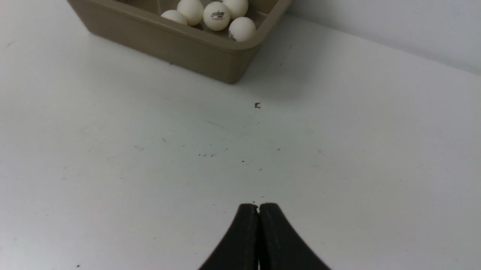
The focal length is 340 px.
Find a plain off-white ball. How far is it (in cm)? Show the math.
Position in the image: (188, 11)
Endpoints: (180, 12), (203, 12)
Size in pixels = 203 − 180 = 23 px
Actual size ≈ 3.2 cm
Depth = focal length × actual size / size in pixels = 340 × 3.2 / 23 = 47.3 cm
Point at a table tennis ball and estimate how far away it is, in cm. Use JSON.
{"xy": [216, 13], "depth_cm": 48.5}
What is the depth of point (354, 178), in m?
0.39
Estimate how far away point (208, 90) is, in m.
0.45
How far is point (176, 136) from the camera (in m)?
0.41
